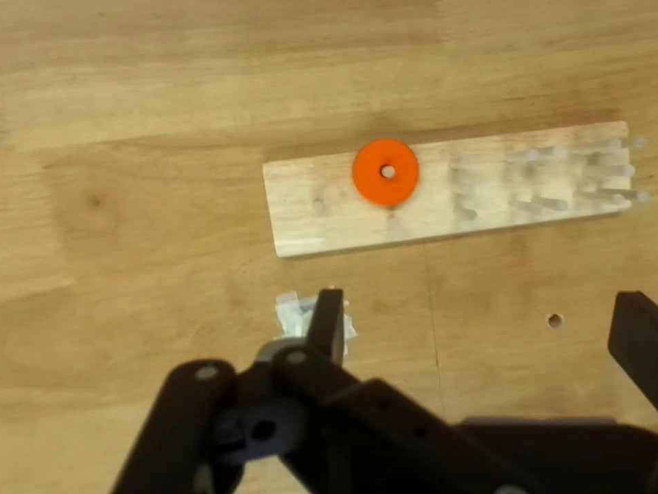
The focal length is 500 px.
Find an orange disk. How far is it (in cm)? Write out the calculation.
Position in the image: (385, 162)
Endpoints: (352, 172), (418, 172)
Size in pixels = 418 - 352 = 66 px
Actual size ≈ 3.6 cm
Distance from the camera = focal length · actual size / size in pixels = 500 · 3.6 / 66 = 27.3 cm
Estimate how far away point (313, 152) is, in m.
0.288
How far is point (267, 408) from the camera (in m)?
0.111
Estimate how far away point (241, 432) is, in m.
0.110
